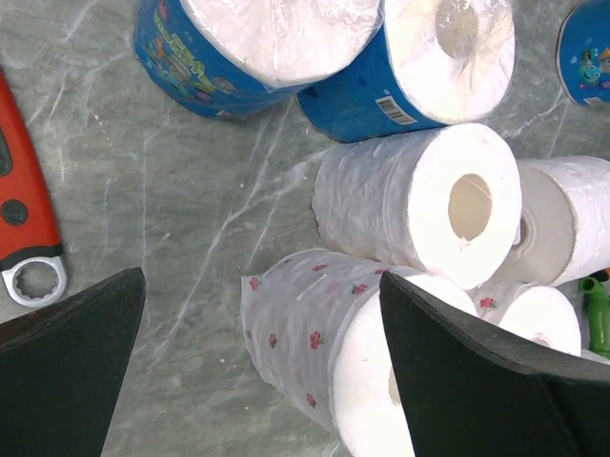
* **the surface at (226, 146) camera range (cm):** 28.1
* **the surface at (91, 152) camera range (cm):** 23.8
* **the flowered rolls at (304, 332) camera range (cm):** 22.8
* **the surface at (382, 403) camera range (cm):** 21.6
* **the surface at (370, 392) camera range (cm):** 21.1
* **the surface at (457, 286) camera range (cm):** 24.0
